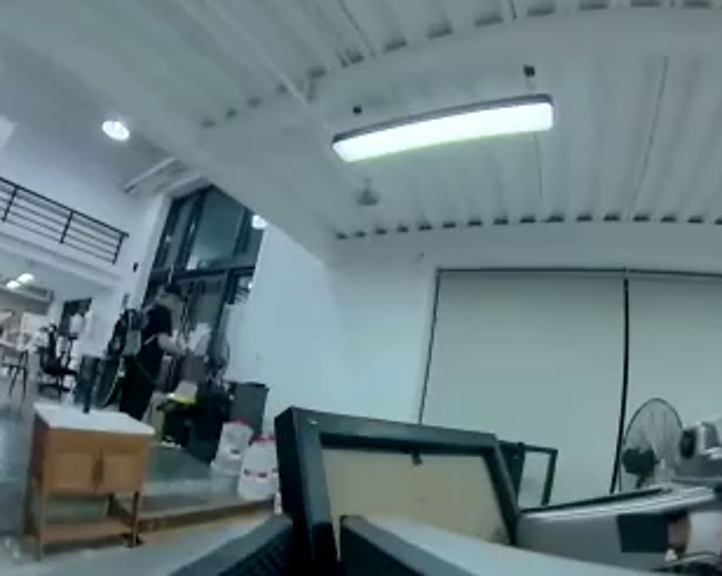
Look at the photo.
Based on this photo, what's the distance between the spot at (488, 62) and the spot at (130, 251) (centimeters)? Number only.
510
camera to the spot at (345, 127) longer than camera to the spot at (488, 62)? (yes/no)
Yes
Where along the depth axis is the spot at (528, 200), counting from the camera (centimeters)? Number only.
289
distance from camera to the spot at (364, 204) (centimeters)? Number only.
265
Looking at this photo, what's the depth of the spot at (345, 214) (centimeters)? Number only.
364
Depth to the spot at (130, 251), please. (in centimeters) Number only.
469
